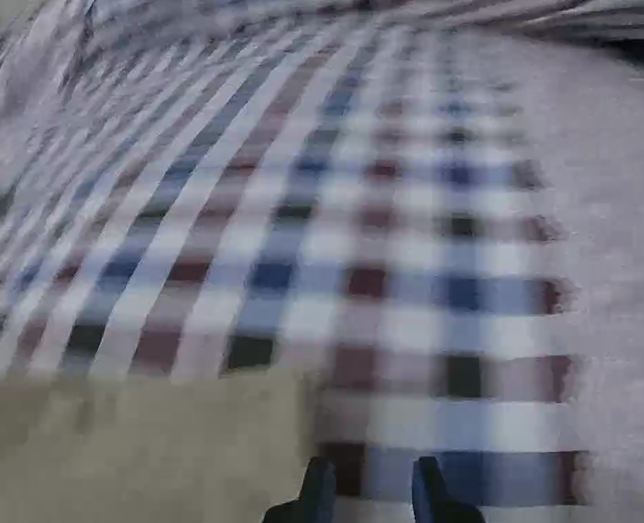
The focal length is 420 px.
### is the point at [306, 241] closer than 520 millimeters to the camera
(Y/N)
Y

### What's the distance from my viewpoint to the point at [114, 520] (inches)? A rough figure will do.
5 inches

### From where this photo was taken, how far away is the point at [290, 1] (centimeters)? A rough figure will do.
56 centimeters

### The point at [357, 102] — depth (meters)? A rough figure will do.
0.37 meters

